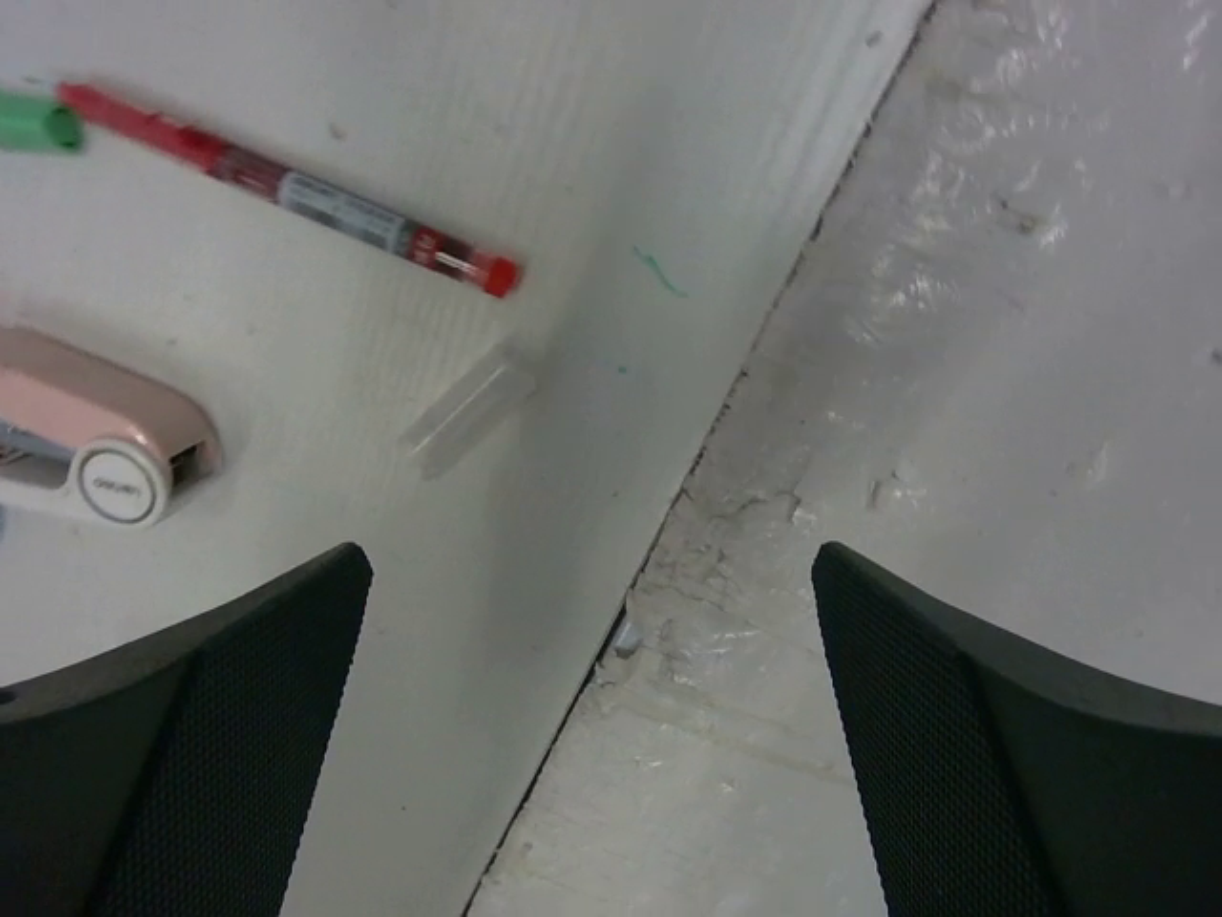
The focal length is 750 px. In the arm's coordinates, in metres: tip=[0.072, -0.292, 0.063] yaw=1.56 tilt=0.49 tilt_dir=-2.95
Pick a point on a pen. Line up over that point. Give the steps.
Pen: pixel (231, 163)
Going straight down, the gripper lands at: (613, 475)
Offset right in the picture ≈ -0.091 m
Offset up in the picture ≈ 0.079 m
Picture right, in the arm's axes = (cos(yaw), sin(yaw)) = (cos(1.56), sin(1.56)) = (0.011, 1.000)
Picture up, in the arm's axes = (-sin(yaw), cos(yaw)) = (-1.000, 0.011)
Move = offset right × picture right + offset up × picture up = -0.091 × (0.011, 1.000) + 0.079 × (-1.000, 0.011) = (-0.080, -0.090) m
New position = tip + move = (0.072, -0.292) + (-0.080, -0.090) = (-0.008, -0.382) m
Length of the move = √((-0.080)² + (-0.090)²) = 0.120 m
Lined up to begin with (within 0.02 m)? 0.120 ≥ 0.02, so no
